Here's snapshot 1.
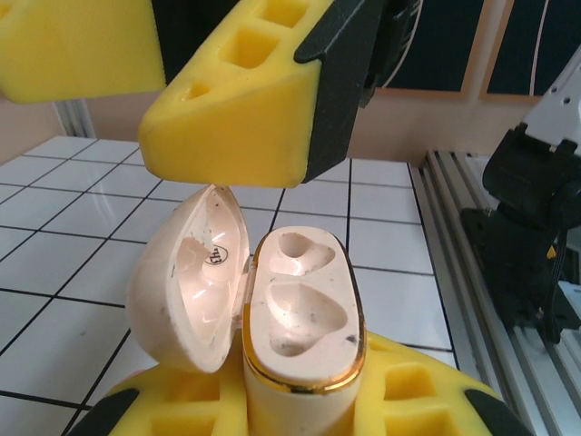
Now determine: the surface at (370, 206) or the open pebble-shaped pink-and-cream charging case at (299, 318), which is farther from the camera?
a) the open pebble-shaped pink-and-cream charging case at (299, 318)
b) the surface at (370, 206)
b
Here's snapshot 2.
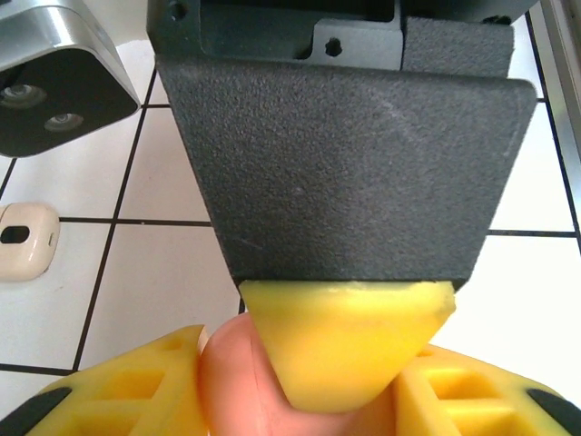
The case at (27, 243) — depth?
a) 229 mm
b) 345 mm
a
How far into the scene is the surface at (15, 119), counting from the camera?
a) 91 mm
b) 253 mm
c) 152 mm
a
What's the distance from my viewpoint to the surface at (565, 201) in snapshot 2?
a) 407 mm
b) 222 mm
b
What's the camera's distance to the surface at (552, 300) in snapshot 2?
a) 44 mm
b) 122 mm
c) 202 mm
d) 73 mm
c
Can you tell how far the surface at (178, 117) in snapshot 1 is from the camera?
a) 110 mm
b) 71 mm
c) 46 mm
b
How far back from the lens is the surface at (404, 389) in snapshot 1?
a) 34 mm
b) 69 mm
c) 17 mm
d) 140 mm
b
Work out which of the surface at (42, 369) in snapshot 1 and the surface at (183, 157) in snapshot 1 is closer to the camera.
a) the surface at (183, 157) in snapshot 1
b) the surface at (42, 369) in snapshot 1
a
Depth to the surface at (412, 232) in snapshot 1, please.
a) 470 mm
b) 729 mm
a
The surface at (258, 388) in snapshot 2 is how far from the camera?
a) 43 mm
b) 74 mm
b
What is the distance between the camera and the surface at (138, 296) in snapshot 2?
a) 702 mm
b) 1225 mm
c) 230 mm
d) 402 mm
c
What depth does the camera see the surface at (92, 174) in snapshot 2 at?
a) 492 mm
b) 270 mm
b
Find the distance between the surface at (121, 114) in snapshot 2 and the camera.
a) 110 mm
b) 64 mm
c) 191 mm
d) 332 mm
a
